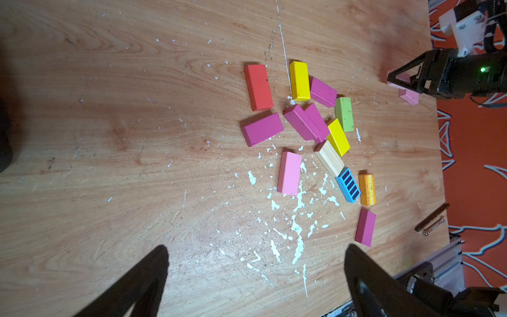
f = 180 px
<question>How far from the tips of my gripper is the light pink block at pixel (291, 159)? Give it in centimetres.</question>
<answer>19.0 cm</answer>
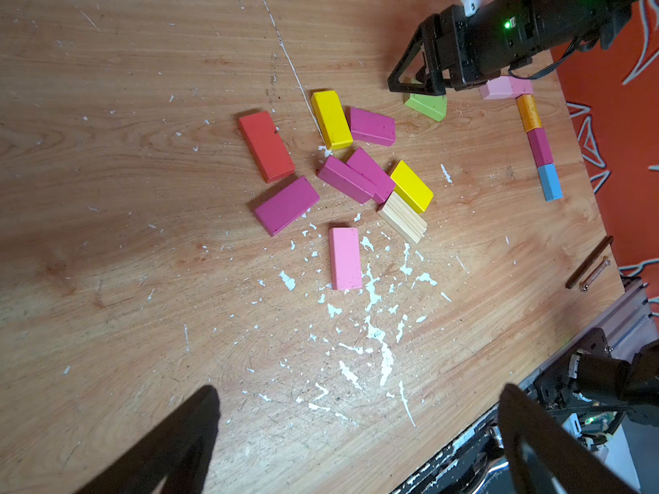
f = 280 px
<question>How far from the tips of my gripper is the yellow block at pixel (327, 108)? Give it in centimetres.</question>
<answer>28.1 cm</answer>
